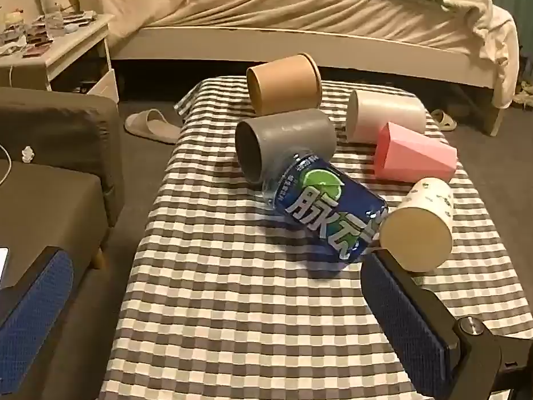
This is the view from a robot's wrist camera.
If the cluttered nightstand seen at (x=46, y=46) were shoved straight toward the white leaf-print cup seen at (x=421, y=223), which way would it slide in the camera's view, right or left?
Right
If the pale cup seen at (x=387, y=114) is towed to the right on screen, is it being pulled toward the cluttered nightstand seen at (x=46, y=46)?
No
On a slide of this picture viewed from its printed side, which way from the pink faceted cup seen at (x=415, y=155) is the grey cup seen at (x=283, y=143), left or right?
Left
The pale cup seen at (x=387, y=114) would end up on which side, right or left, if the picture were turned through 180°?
Left
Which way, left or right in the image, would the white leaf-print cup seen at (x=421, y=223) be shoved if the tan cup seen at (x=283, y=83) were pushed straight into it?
Right
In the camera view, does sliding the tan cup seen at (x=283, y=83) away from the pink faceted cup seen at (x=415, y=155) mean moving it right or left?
Left
